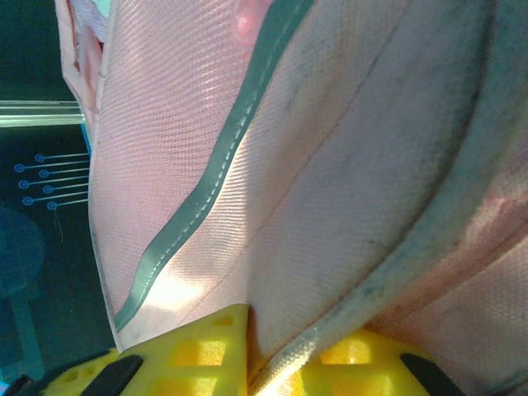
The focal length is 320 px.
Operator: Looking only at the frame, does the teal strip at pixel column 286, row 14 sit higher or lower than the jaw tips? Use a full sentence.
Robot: In the frame, the teal strip at pixel column 286, row 14 appears higher than the jaw tips.
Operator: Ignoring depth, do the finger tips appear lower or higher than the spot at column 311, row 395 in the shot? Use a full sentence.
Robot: The finger tips are higher in the shot.
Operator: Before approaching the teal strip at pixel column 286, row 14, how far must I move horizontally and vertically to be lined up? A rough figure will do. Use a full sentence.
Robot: The horizontal and vertical correction to target the teal strip at pixel column 286, row 14 is 0 centimetres right and 8 centimetres up.
